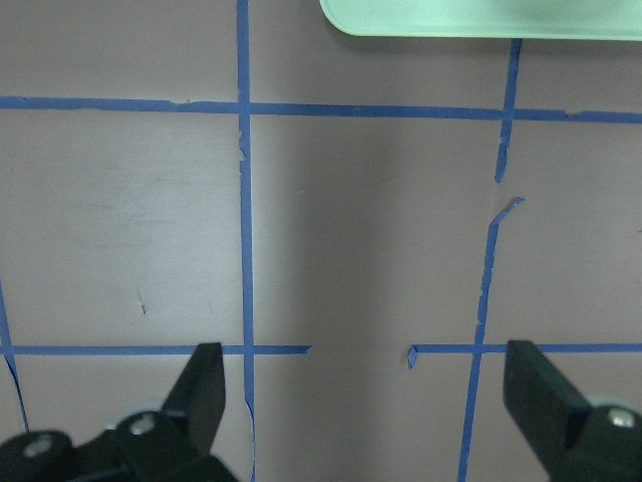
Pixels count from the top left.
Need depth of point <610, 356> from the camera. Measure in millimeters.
roughly 505 mm
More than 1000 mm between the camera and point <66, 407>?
no
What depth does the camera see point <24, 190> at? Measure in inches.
roughly 16.5 in
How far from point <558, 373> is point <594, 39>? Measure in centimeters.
roughly 38.5 cm
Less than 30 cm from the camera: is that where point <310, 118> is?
no
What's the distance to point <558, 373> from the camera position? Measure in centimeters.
roughly 12.1 cm
